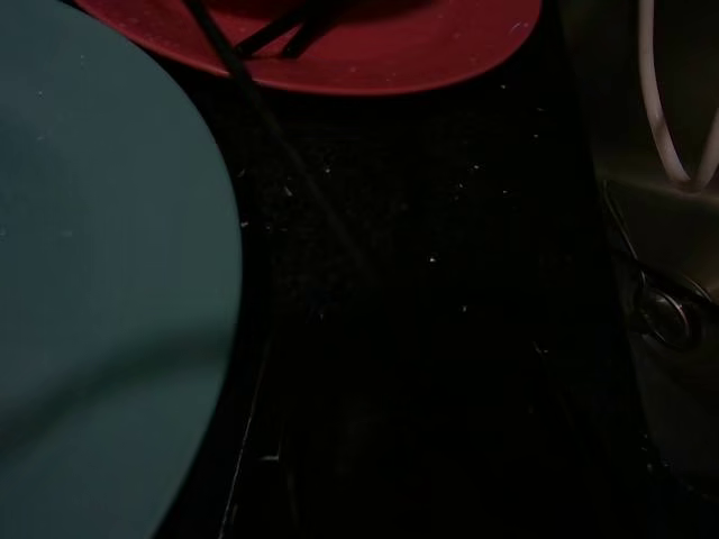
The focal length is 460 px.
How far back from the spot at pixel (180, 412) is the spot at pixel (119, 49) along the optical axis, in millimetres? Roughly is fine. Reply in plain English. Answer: From the camera, the spot at pixel (119, 49) is more distant than the spot at pixel (180, 412) by 57 mm.
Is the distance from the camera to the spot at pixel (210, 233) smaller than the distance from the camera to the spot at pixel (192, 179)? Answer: yep
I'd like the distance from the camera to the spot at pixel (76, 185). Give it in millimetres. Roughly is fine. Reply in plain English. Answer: The camera's distance to the spot at pixel (76, 185) comes out to 126 mm.
